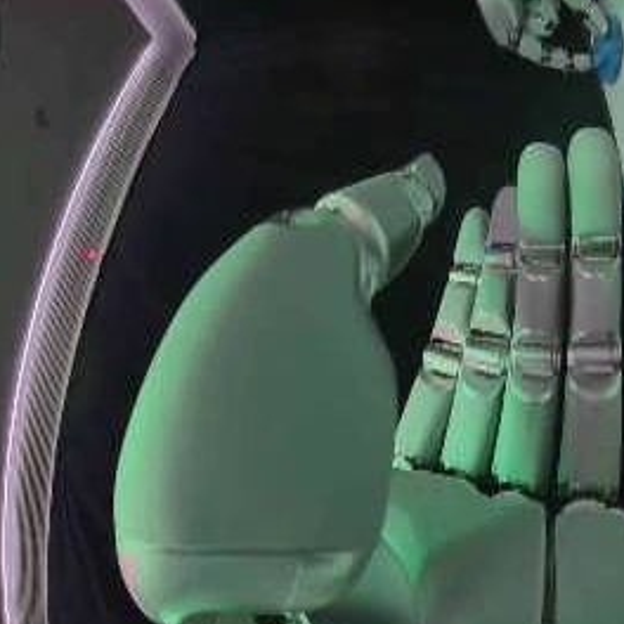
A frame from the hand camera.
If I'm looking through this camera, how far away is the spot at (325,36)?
Around 97.9 centimetres.
